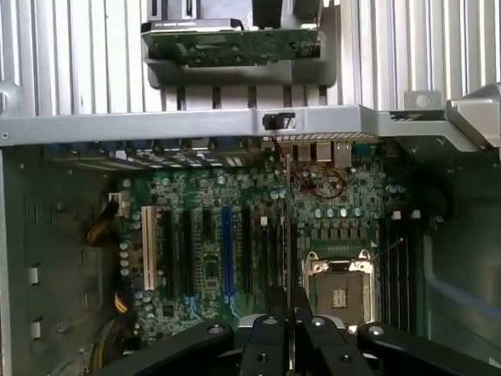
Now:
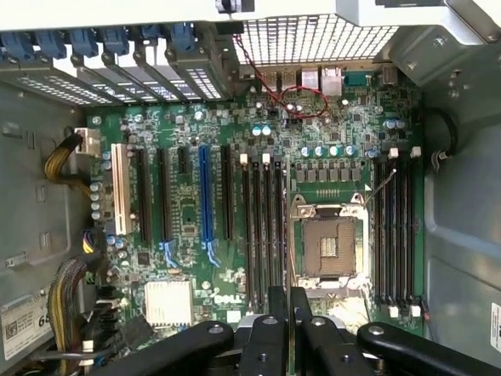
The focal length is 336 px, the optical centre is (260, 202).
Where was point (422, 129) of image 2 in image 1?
[420, 192]
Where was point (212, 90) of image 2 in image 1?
[238, 163]
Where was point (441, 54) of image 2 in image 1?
[441, 148]
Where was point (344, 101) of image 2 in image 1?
[353, 169]
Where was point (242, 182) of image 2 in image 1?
[261, 240]
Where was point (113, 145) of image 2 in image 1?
[143, 208]
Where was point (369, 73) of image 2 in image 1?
[374, 144]
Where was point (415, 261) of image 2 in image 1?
[417, 310]
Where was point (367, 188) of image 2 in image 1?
[372, 245]
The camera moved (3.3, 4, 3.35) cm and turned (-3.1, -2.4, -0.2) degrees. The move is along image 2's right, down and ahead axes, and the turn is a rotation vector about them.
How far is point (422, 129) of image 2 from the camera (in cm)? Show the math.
Same point in image 1: (420, 192)
Lens distortion: small
Without the rotation = (420, 192) rotated by (3.1, 2.4, 0.2) degrees = (438, 174)
Disparity in y = 174 - 129 = 45 px
Pixels from centre = 174 - 202 = -28 px
Depth = (focal length * move down - pixels from centre * move ahead) / disparity = (336 * 4 - (-28) * 3.35) / 45 = (1344 - (-93.8)) / 45 = 1437.8 / 45 = 32.0 cm
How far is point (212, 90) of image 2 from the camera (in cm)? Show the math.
Same point in image 1: (238, 163)
Lens distortion: small
Without the rotation = (238, 163) rotated by (3.1, 2.4, 0.2) degrees = (252, 144)
Disparity in y = 144 - 90 = 54 px
Pixels from centre = 144 - 202 = -58 px
Depth = (focal length * move down - pixels from centre * move ahead) / disparity = (336 * 4 - (-58) * 3.35) / 54 = (1344 - (-194.3)) / 54 = 1538.3 / 54 = 28.5 cm
